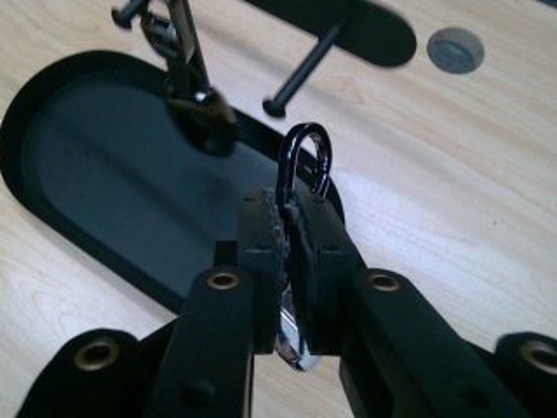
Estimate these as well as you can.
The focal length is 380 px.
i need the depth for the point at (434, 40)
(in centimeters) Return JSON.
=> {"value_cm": 35.1}
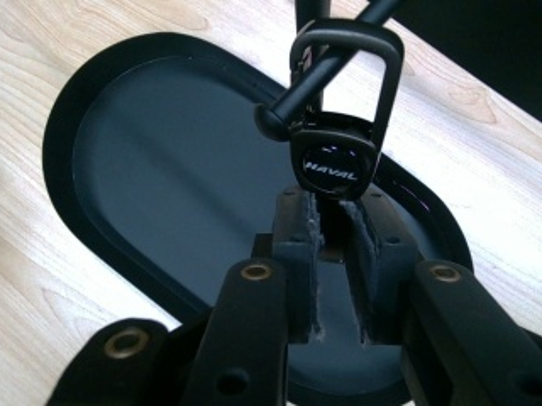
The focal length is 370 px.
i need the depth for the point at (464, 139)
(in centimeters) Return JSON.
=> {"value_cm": 24.7}
